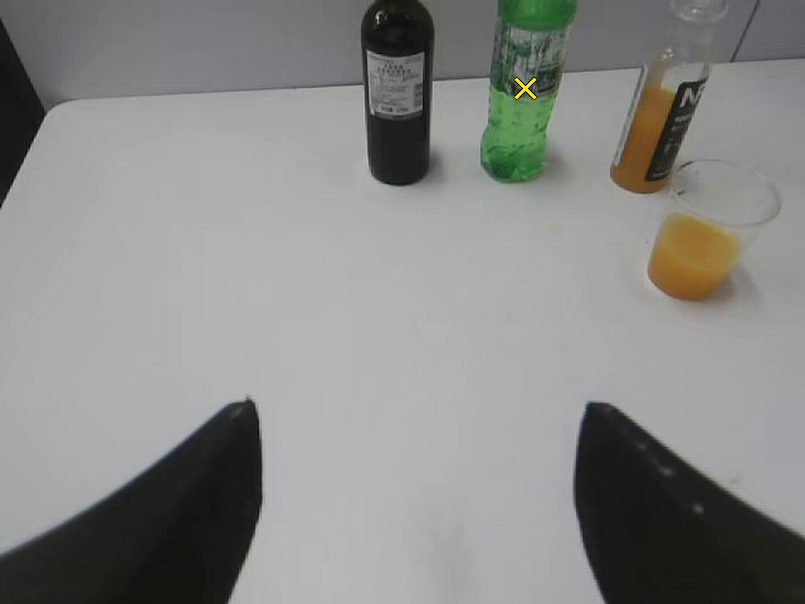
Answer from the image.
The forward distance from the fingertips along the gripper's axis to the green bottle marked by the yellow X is 43.3 centimetres.
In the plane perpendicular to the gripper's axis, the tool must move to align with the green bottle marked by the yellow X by 9.5 centimetres right and 3.7 centimetres up.
